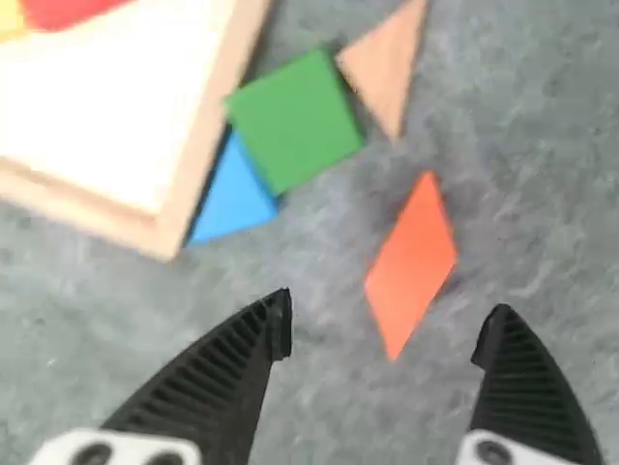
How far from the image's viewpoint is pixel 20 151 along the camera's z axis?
0.500 feet

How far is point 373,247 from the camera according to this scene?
169 mm

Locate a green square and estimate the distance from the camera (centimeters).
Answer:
(294, 118), 14.4 centimeters

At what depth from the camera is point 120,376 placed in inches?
7.29

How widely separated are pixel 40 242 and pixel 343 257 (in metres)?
0.115

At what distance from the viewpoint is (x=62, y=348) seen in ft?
0.591

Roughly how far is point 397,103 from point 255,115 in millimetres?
46

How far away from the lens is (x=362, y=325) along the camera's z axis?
0.180m

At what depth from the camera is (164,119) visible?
0.492ft

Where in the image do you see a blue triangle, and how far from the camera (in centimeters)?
(229, 199), 15.2 centimeters

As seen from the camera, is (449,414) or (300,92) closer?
(300,92)

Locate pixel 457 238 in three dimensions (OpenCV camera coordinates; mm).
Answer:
(59, 4, 169)

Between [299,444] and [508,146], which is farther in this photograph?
[299,444]

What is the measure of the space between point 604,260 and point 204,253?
6.14 inches

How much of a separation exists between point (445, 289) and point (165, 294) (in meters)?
0.111

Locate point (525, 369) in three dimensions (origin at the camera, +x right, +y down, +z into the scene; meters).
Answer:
(0.047, 0.030, 0.093)

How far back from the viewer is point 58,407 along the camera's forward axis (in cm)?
18.9

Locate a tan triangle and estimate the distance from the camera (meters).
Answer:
(387,63), 0.141 meters

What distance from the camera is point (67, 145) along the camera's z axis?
0.152m

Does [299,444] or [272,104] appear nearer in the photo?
[272,104]
